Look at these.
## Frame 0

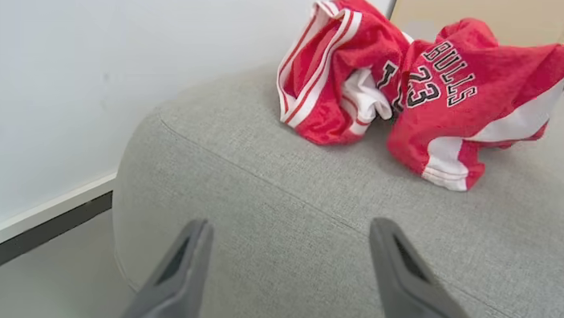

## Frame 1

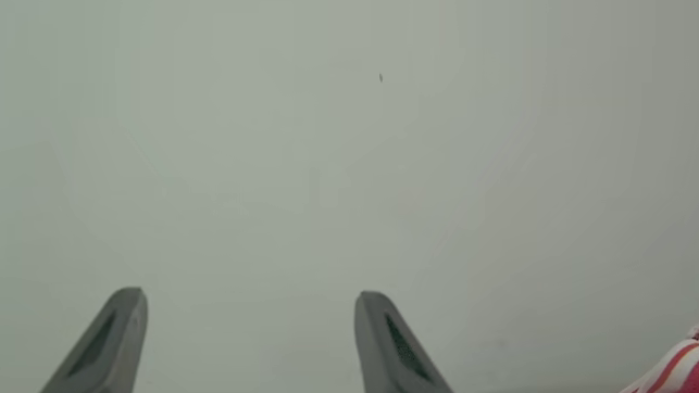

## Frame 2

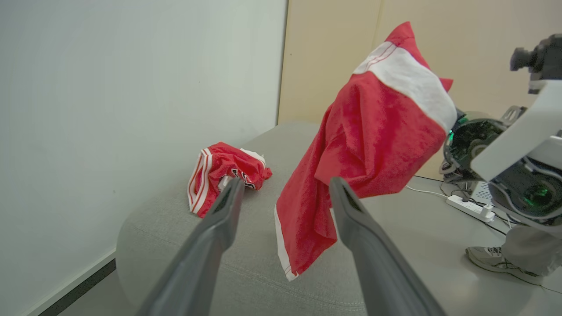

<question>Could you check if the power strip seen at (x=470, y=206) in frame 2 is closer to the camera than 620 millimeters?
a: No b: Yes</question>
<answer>a: No</answer>
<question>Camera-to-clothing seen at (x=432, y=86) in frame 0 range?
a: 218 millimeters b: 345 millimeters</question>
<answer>b: 345 millimeters</answer>
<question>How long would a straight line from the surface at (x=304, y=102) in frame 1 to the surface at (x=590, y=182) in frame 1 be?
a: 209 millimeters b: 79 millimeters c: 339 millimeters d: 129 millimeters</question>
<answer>c: 339 millimeters</answer>
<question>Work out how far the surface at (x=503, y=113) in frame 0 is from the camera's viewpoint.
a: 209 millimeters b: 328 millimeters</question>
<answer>b: 328 millimeters</answer>
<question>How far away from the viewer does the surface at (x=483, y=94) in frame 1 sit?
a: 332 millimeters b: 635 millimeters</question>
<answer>b: 635 millimeters</answer>
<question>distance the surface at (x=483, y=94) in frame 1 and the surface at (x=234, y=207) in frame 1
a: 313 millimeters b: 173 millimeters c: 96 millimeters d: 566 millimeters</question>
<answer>a: 313 millimeters</answer>
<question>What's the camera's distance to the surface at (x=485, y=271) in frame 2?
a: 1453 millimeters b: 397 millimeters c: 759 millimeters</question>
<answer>c: 759 millimeters</answer>
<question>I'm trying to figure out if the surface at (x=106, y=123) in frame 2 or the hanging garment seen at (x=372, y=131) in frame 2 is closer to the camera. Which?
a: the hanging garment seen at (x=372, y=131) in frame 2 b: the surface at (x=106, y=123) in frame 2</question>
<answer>a: the hanging garment seen at (x=372, y=131) in frame 2</answer>
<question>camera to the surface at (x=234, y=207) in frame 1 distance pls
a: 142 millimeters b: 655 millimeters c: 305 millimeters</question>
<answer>b: 655 millimeters</answer>
